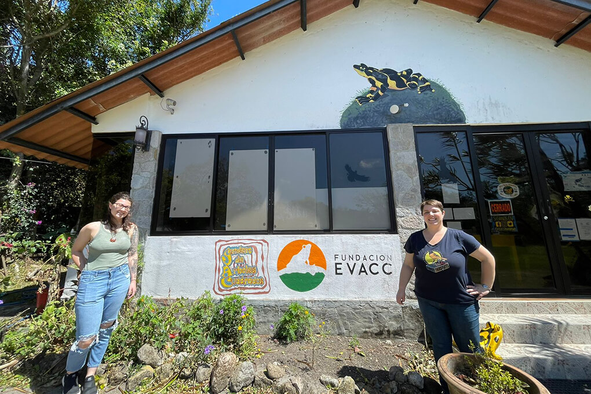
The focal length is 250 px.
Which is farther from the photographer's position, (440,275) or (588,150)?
(588,150)

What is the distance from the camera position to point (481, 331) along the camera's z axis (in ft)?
7.76

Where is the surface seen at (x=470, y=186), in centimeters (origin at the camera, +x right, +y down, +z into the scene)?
(278, -16, 403)

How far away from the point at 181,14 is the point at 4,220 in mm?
9647

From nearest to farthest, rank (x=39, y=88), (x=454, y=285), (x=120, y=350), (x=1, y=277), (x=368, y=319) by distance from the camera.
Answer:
1. (x=454, y=285)
2. (x=120, y=350)
3. (x=368, y=319)
4. (x=1, y=277)
5. (x=39, y=88)

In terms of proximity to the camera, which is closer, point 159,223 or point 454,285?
point 454,285

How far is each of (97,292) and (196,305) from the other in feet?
3.83

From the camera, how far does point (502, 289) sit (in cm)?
374

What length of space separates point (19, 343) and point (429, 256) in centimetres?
461

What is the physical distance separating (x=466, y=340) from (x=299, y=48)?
4690mm

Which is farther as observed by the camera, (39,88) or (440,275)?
(39,88)

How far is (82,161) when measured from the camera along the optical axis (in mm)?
5477

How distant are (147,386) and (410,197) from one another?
3949 mm

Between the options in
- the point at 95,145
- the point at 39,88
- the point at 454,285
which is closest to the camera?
the point at 454,285

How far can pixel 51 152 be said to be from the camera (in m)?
4.73

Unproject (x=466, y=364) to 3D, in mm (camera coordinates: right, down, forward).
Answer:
(1406, 1377, 2078)

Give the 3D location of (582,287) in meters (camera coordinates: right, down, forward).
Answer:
(4.18, 1.32, 3.69)

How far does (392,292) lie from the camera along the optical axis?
3.57 meters

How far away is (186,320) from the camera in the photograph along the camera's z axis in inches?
136

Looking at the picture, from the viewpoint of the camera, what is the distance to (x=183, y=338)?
297 centimetres

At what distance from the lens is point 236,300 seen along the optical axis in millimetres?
3094

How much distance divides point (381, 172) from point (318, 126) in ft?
4.15

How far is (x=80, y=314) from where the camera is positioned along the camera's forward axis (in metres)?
2.32
